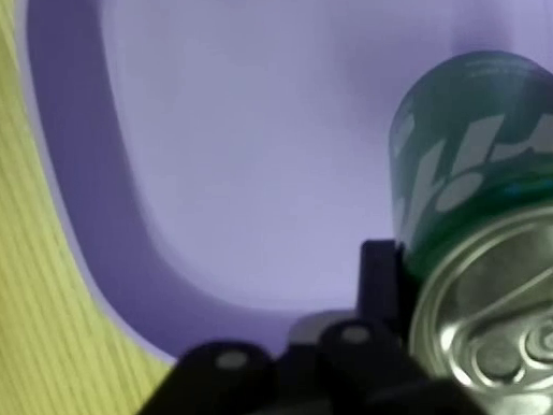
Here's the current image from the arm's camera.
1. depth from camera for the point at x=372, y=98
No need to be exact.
Its depth is about 27 centimeters.
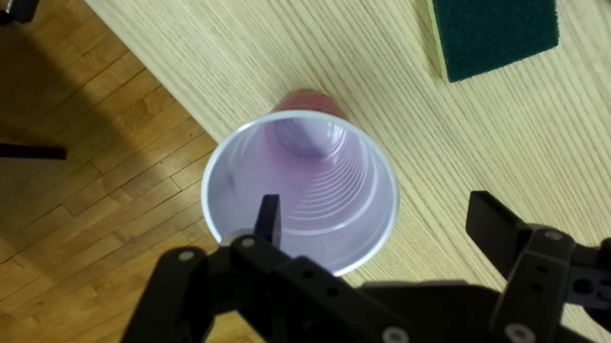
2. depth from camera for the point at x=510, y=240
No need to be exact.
Its depth is about 13 centimeters.
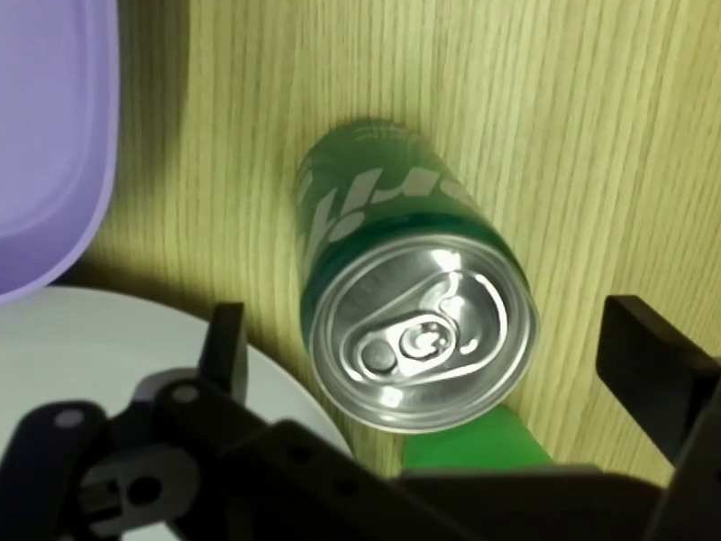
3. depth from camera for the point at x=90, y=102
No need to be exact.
Its depth is about 22 centimeters.
